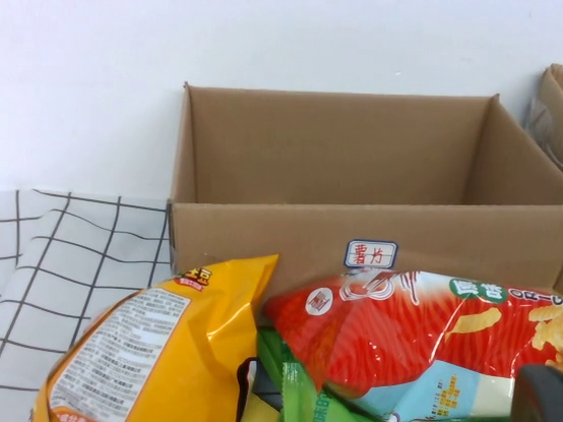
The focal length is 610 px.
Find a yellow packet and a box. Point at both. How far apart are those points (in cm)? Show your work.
Yellow packet: at (140, 407), depth ≈ 34.7 cm
Box: at (326, 180), depth ≈ 65.1 cm
Difference across the image ≈ 19.5 cm
Depth difference = 65.1 − 34.7 = 30.4 cm
Straight-line distance = √(difference across the image² + depth difference²) = √(19.5² + 30.4²) = 36.1 cm
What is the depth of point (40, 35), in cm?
55.7
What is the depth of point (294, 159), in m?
0.632
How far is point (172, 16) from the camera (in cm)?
55.6
